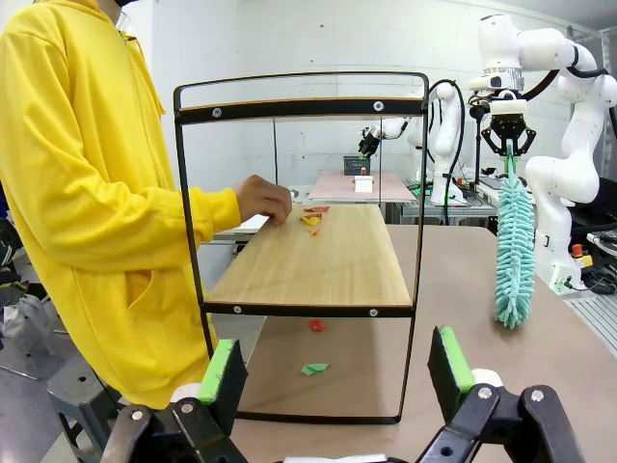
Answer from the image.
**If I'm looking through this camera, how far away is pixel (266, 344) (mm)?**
524

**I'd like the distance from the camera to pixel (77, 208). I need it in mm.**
326

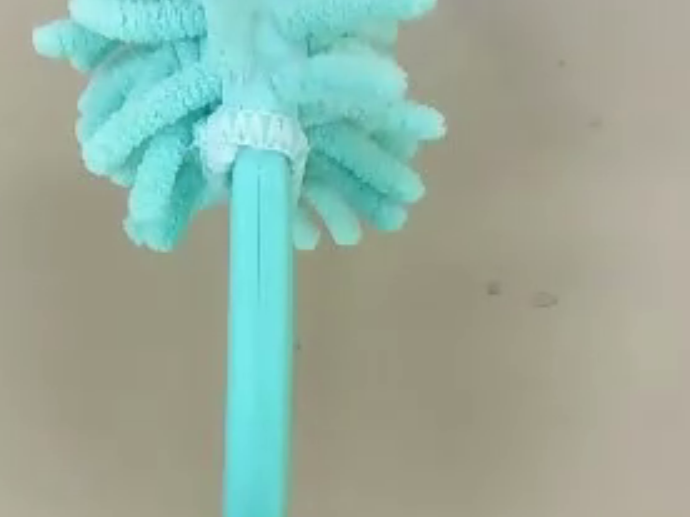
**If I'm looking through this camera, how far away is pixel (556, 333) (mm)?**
380

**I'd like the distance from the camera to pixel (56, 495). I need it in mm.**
451

